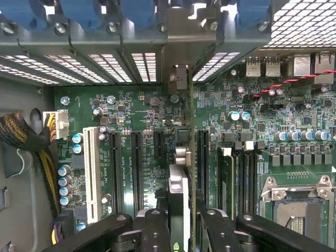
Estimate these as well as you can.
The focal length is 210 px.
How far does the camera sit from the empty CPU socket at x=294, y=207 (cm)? Roughly 20.2cm from the viewpoint.
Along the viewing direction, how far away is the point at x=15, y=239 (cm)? Maybe 14.6cm.
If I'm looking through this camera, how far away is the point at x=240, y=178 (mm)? Roughly 197mm.
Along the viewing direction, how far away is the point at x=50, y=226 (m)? Approximately 0.187m.
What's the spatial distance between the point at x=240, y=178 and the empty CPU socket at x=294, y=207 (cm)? Around 6.4cm, point to point.
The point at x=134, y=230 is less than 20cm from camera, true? yes
